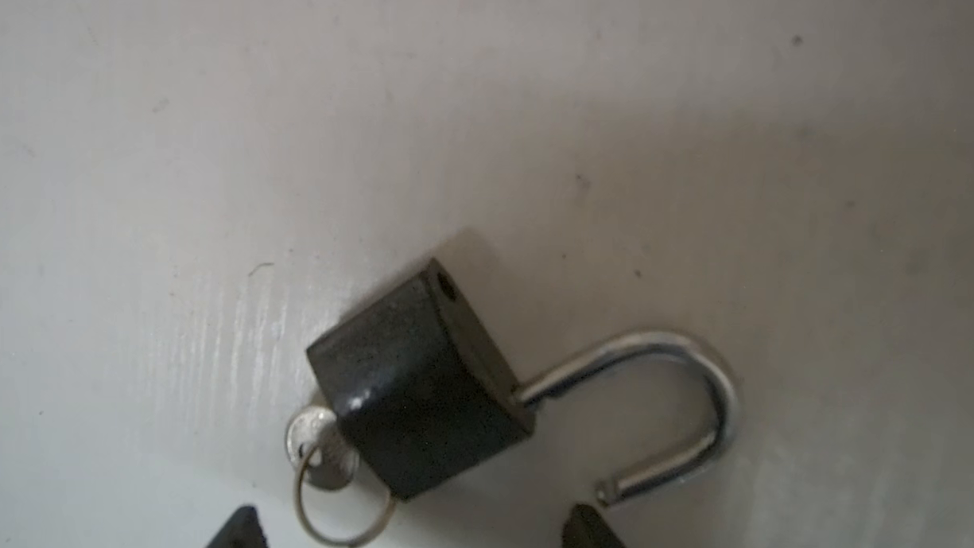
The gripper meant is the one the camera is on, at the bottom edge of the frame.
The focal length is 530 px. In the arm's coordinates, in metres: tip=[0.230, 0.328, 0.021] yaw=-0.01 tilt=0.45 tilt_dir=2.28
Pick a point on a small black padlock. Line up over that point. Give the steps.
Small black padlock: at (418, 376)
Where the gripper would land: (429, 493)
Error right in the picture ≈ 0.004 m
Error up in the picture ≈ 0.029 m
Picture right, in the arm's axes = (cos(yaw), sin(yaw)) = (cos(-0.01), sin(-0.01)) = (1.000, -0.010)
Picture up, in the arm's axes = (-sin(yaw), cos(yaw)) = (0.010, 1.000)
Move = error right × picture right + error up × picture up = 0.004 × (1.000, -0.010) + 0.029 × (0.010, 1.000) = (0.004, 0.029) m
New position = tip + move = (0.230, 0.328) + (0.004, 0.029) = (0.234, 0.357) m
Length of the move = √(0.004² + 0.029²) = 0.029 m
Lined up already (within 0.02 m)? 0.029 ≥ 0.02, so no
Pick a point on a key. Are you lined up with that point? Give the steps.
Key: at (323, 440)
Where the gripper would land: (429, 493)
Error right in the picture ≈ -0.022 m
Error up in the picture ≈ 0.008 m
Picture right, in the arm's axes = (cos(yaw), sin(yaw)) = (cos(-0.01), sin(-0.01)) = (1.000, -0.010)
Picture up, in the arm's axes = (-sin(yaw), cos(yaw)) = (0.010, 1.000)
Move = error right × picture right + error up × picture up = -0.022 × (1.000, -0.010) + 0.008 × (0.010, 1.000) = (-0.022, 0.008) m
New position = tip + move = (0.230, 0.328) + (-0.022, 0.008) = (0.208, 0.336) m
Length of the move = √((-0.022)² + 0.008²) = 0.023 m
Lined up (within 0.02 m)? 0.023 ≥ 0.02, so no
